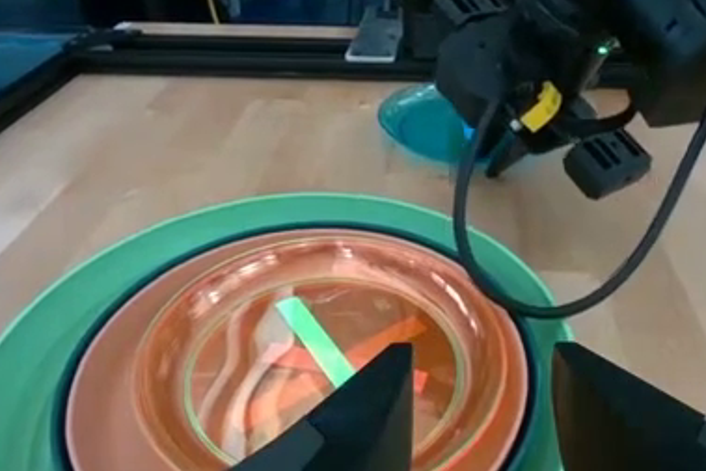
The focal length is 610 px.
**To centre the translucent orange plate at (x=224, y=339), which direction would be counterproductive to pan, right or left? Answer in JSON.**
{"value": "right"}

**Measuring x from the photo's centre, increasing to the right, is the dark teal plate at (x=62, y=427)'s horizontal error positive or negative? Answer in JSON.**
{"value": "negative"}

